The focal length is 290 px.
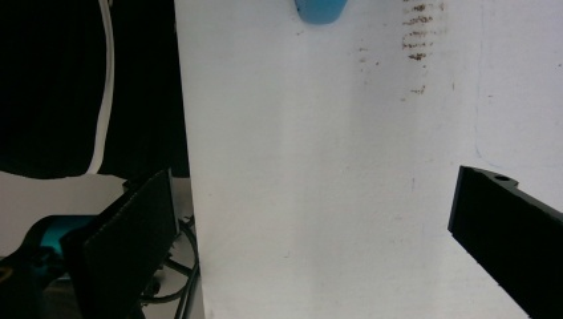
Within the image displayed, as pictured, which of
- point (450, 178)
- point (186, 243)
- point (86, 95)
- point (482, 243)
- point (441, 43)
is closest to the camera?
point (482, 243)

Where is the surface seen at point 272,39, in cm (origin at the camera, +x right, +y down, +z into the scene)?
(-0.8, -11.8, 28.4)

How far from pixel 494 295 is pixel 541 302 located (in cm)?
32.9

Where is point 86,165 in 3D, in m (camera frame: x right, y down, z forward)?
(-0.286, 0.010, 0.423)

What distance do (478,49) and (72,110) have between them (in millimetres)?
468

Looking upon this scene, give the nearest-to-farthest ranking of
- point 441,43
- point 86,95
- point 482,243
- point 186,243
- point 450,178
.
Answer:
1. point 482,243
2. point 441,43
3. point 450,178
4. point 86,95
5. point 186,243

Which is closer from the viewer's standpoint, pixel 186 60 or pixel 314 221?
pixel 186 60

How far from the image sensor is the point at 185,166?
0.454 metres

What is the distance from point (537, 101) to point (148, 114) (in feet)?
1.506

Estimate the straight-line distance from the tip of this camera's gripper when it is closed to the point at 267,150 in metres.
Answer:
0.191

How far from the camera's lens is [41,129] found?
357 millimetres

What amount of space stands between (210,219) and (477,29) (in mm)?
330

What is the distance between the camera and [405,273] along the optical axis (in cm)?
31.8

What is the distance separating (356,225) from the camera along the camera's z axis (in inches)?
12.24

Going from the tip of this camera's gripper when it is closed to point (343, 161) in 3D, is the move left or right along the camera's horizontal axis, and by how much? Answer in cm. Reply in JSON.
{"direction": "right", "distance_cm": 5.6}

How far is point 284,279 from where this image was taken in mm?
324

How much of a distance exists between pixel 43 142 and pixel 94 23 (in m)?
0.166

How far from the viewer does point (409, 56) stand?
282 millimetres

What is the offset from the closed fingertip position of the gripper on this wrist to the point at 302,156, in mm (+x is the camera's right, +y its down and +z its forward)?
(13, -10, 189)

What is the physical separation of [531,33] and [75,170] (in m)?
0.585

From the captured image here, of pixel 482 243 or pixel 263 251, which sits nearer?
pixel 482 243

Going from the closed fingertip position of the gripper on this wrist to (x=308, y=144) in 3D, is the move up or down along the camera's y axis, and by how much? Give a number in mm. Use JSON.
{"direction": "up", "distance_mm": 22}

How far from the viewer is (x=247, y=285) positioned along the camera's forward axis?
1.071ft

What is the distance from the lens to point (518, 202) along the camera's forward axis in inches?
2.83

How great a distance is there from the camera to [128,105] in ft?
1.297

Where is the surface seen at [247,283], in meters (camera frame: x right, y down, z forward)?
(-0.038, 0.141, 0.326)
